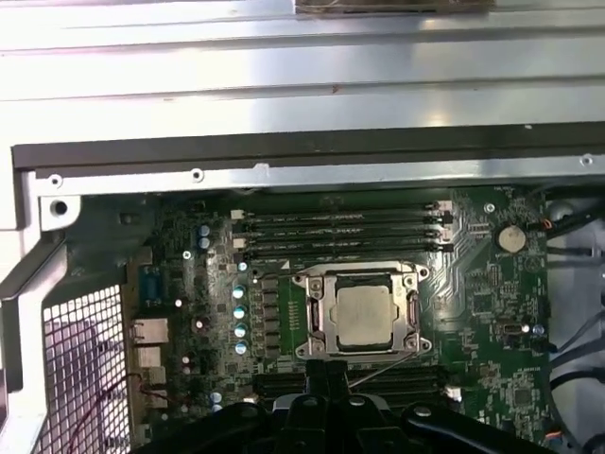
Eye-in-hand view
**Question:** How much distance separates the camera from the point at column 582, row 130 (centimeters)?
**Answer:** 13 cm from the camera.

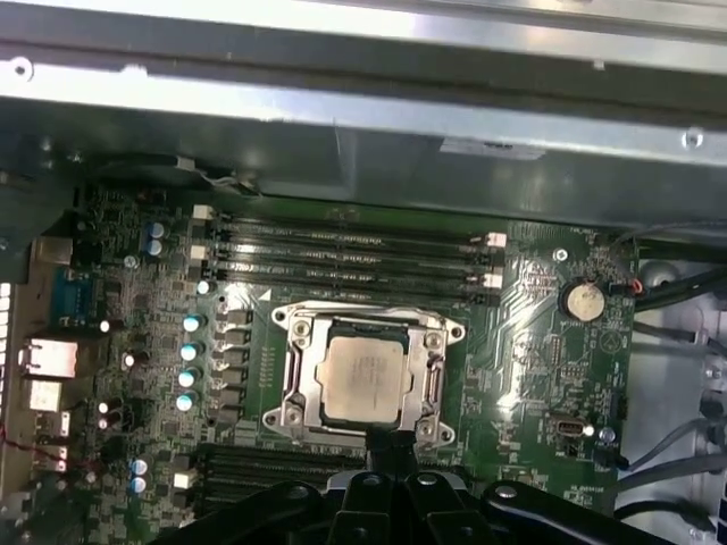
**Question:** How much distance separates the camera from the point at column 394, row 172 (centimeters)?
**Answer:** 17 cm from the camera.

